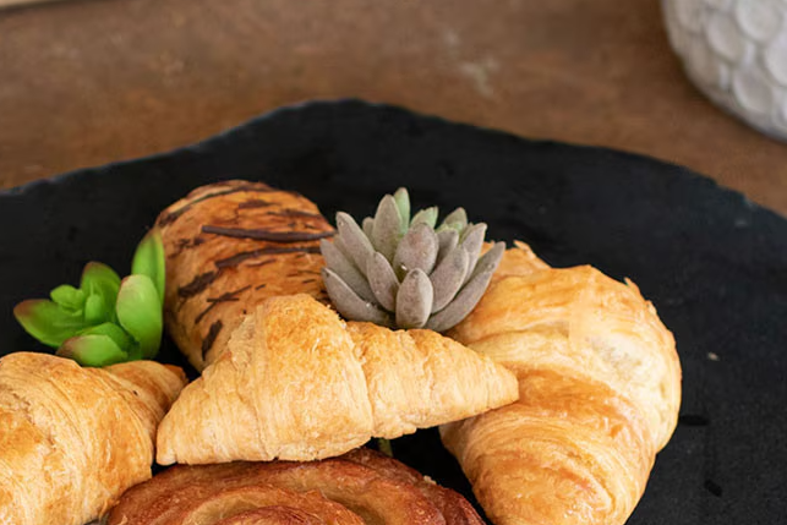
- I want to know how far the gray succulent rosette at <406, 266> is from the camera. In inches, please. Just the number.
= 26.0
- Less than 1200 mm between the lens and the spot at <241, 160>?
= yes
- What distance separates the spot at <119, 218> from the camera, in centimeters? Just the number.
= 75.4
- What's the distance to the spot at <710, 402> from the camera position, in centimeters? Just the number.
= 70.4
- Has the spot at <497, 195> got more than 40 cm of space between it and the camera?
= yes
